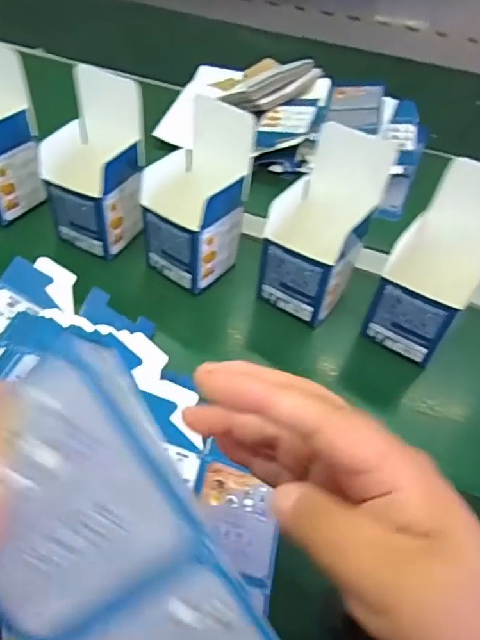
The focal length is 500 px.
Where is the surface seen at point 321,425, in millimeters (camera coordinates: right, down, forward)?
(31, 41, 193)

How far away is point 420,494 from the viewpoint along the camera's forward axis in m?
0.193

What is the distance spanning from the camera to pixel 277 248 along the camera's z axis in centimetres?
54.1

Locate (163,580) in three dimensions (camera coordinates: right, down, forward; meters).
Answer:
(-0.027, 0.093, 0.170)

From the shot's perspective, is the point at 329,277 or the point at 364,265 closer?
the point at 329,277

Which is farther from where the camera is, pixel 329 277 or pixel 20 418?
pixel 329 277

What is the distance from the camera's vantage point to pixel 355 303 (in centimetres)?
63.1

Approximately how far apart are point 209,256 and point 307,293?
0.119 m

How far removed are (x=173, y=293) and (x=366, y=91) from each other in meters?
0.460

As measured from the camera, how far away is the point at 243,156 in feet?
1.776

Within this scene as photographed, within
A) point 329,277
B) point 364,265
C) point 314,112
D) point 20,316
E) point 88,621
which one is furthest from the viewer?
point 314,112

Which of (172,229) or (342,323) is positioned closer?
(172,229)

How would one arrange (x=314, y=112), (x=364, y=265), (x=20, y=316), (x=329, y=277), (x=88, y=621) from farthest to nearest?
(x=314, y=112)
(x=364, y=265)
(x=329, y=277)
(x=20, y=316)
(x=88, y=621)

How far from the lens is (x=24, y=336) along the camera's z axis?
17.40 inches

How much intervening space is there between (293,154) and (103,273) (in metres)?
0.320

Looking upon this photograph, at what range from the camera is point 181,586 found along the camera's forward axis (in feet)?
0.559

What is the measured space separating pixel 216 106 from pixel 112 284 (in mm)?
234

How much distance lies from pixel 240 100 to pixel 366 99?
19.1cm

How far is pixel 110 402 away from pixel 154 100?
69.7cm

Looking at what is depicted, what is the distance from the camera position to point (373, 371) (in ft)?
1.915

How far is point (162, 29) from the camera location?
2.901 ft

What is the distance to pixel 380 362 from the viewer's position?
0.579m

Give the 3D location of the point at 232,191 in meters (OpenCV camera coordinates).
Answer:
(-0.010, -0.136, 0.551)
